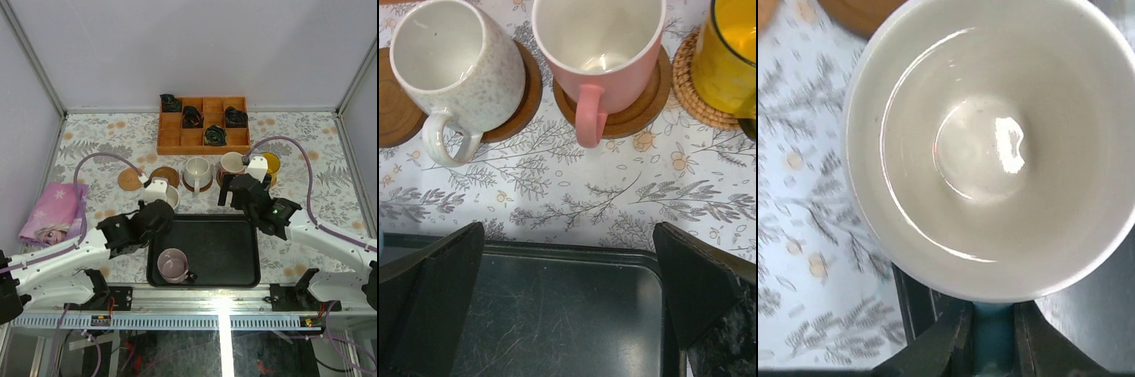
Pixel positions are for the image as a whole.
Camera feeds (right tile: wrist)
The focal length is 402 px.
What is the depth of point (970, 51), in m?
0.11
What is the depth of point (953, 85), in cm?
11.8
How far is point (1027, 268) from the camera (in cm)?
11.8
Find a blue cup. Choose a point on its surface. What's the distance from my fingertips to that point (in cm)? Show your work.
Where the fingertips would meet: pixel (993, 297), depth ≈ 14.9 cm
Blue cup: pixel (1001, 149), depth ≈ 13.3 cm
Forward = object depth - fingertip depth = 13.3 - 14.9 = -1.6 cm
Right of the fingertips ≈ 0.3 cm
Down from the fingertips ≈ -5.1 cm
Distance = sqrt(forward^2 + right^2 + down^2) = sqrt((-1.6)^2 + 0.3^2 + (-5.1)^2) = 5.4 cm
